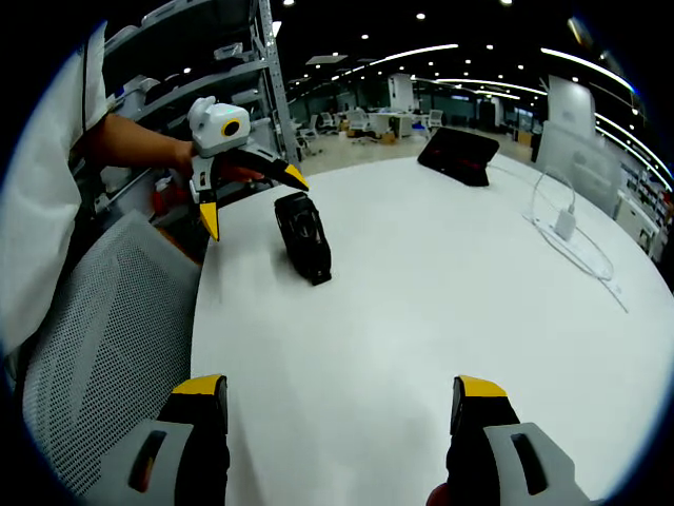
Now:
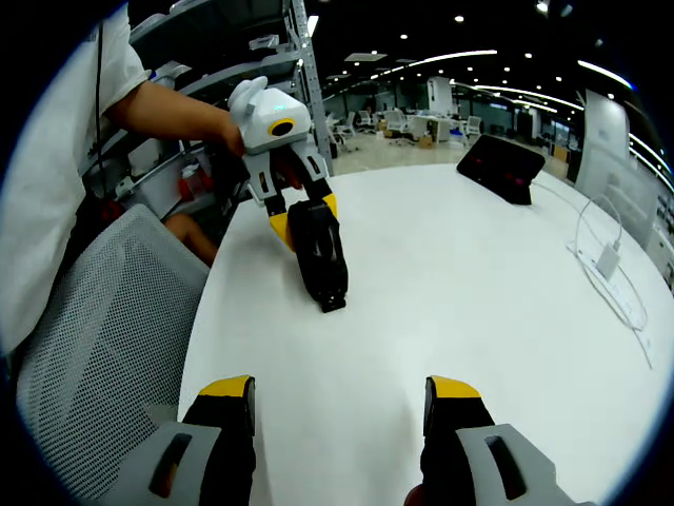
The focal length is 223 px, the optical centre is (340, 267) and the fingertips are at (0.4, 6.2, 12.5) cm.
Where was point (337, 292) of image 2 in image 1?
[323, 267]
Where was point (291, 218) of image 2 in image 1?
[278, 209]
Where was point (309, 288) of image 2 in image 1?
[297, 267]
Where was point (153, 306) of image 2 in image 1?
[151, 306]
